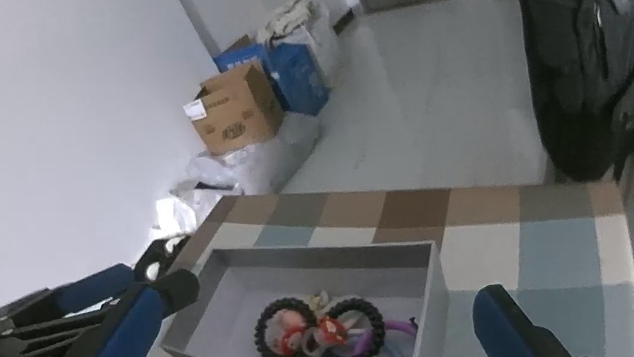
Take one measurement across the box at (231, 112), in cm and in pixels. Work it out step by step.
True span ~ 28.6 cm
Edge pixels: (196, 130), (272, 92)
Span in the image = sqrt((272 - 196)**2 + (130 - 92)**2) = 85 px
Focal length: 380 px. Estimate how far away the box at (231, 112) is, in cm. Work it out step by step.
Distance from the camera = focal length * true span / span in the image = 380 * 28.6 / 85 = 127.9 cm
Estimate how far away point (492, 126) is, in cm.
103.8
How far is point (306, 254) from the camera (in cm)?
26.0
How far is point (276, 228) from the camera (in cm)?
38.5
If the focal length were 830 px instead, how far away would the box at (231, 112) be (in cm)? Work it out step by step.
Distance from the camera = focal length * true span / span in the image = 830 * 28.6 / 85 = 279.3 cm
